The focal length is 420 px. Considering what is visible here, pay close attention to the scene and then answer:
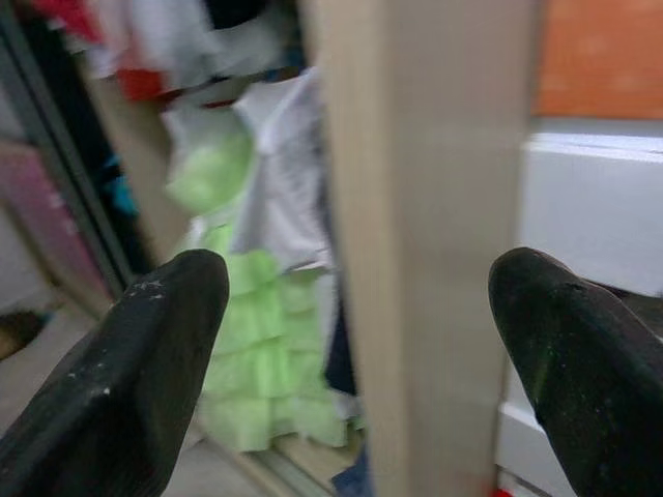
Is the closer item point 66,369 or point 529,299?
point 66,369

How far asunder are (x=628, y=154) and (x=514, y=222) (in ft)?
0.376

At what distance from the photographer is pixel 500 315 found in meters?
0.098

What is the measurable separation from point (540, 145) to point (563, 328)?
0.384m

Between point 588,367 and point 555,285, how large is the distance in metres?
0.016

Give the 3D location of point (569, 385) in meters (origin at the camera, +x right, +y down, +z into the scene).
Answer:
(0.040, 0.023, 0.071)

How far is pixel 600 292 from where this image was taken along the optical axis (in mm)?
72

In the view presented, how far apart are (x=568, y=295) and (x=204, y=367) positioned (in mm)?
70

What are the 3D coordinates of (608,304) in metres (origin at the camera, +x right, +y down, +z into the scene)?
(0.045, 0.009, 0.068)

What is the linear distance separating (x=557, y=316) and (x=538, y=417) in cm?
2.3

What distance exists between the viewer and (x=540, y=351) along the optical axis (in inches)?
3.11

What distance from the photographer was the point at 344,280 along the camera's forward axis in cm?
29.4

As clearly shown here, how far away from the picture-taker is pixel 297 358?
23.03 inches

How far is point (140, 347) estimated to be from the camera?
0.201 feet

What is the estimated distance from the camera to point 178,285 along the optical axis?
74 millimetres

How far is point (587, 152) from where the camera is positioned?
1.243ft

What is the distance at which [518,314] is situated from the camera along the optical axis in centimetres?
8.8

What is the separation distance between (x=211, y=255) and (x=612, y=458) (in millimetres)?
81

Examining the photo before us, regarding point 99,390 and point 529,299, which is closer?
point 99,390

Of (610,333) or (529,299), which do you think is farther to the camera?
(529,299)

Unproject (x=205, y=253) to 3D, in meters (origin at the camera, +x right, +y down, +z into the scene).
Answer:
(-0.028, 0.001, 0.093)
